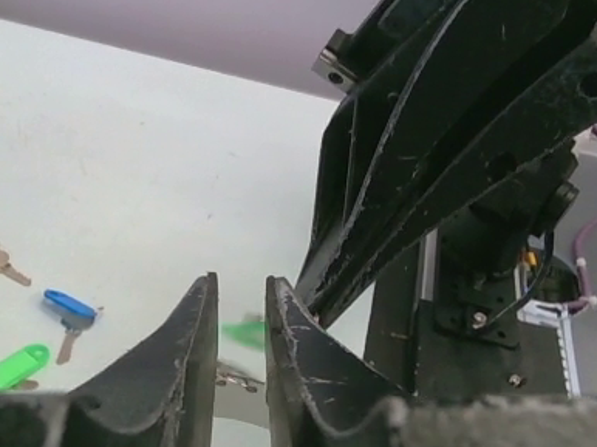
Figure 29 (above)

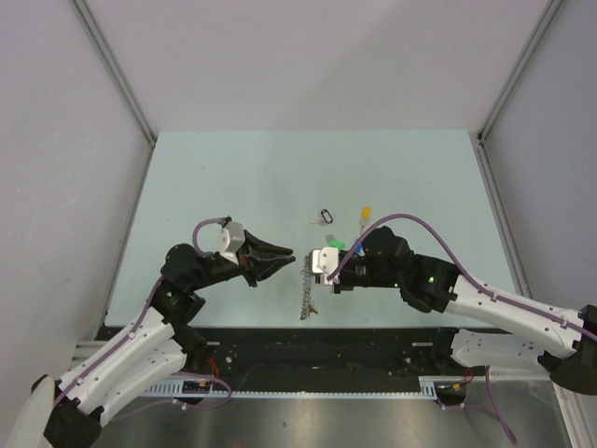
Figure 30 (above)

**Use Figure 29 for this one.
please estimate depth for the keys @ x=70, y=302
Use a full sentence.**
The keys @ x=70, y=302 are at a depth of 45.4 cm.

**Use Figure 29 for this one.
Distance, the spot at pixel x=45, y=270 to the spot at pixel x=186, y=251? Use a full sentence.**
The straight-line distance between the spot at pixel x=45, y=270 and the spot at pixel x=186, y=251 is 12.0 cm.

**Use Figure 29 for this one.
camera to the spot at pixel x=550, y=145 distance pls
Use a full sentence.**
The depth at the spot at pixel x=550, y=145 is 17.1 cm.

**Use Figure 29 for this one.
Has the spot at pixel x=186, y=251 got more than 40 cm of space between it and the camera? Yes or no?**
Yes

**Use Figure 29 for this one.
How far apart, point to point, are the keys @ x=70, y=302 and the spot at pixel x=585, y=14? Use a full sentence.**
The distance of the keys @ x=70, y=302 from the spot at pixel x=585, y=14 is about 40.4 cm.

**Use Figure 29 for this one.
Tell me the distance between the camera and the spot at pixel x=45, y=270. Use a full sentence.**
Relative to the camera, the spot at pixel x=45, y=270 sits at a depth of 48.7 cm.

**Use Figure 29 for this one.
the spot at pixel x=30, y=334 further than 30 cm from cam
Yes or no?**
Yes

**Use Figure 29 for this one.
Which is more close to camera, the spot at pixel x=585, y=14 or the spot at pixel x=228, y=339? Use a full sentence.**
Of the spot at pixel x=585, y=14 and the spot at pixel x=228, y=339, the lower depth value goes to the spot at pixel x=585, y=14.

